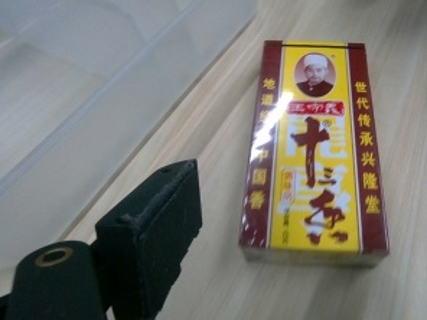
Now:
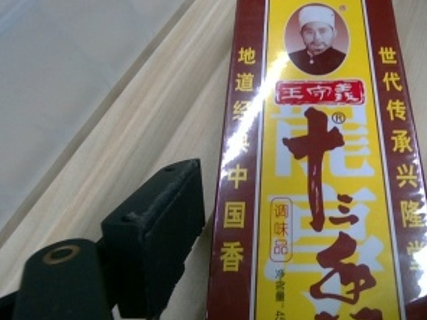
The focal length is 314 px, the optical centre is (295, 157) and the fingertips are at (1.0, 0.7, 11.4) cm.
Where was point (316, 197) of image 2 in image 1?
[310, 168]
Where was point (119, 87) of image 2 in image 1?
[177, 103]
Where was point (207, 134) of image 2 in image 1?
[237, 135]
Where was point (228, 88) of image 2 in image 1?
[256, 103]
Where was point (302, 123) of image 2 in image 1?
[303, 125]
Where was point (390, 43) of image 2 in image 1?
[362, 80]
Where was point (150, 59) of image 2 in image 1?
[198, 85]
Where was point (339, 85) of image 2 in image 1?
[328, 104]
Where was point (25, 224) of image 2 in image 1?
[111, 189]
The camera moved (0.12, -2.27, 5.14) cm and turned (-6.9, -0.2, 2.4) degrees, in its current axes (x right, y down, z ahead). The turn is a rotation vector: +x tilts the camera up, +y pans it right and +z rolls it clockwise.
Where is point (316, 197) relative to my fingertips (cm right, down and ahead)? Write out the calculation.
In image 1: (310, 168)
Lens distortion: small
Without the rotation = (310, 168) rotated by (6.9, 0.2, -2.4) degrees = (311, 129)
Disparity in y = 129 - 197 = -68 px
Pixels from centre = 129 - 157 = -28 px
Depth = (focal length · move down - pixels from centre · move ahead) / disparity = (314 · (-2.27) - (-28) · 5.14) / (-68) = (-712.78 - (-143.92)) / (-68) = -568.86 / (-68) = 8.4 cm
Right of the camera = (x - centre x) · depth / focal length = (316 - 295) · 8.4 / 314 = 0.6 cm
Down from the camera = (y - centre y) · depth / focal length = (197 - 157) · 8.4 / 314 = 1.1 cm
Offset = (right, down, depth) - fingertips = (0.6, 1.1, 8.4) - (1.0, 0.7, 11.4) = (-0.4, 0.4, -3.0) cm
Between the fingers? maybe
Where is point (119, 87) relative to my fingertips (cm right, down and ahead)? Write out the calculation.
In image 1: (177, 103)
Lens distortion: small
Without the rotation = (177, 103) rotated by (6.9, 0.2, -2.4) degrees = (172, 68)
Disparity in x = 172 - 119 = 53 px
Pixels from centre = 172 - 295 = -123 px
Depth = (focal length · move right - pixels from centre · move ahead) / disparity = (314 · 0.12 - (-123) · 5.14) / 53 = (37.68 - (-632.22)) / 53 = 669.9 / 53 = 12.6 cm
Right of the camera = (x - centre x) · depth / focal length = (119 - 295) · 12.6 / 314 = -7.1 cm
Down from the camera = (y - centre y) · depth / focal length = (87 - 157) · 12.6 / 314 = -2.8 cm
Offset = (right, down, depth) - fingertips = (-7.1, -2.8, 12.6) - (1.0, 0.7, 11.4) = (-8.1, -3.5, 1.2) cm
Between the fingers? no
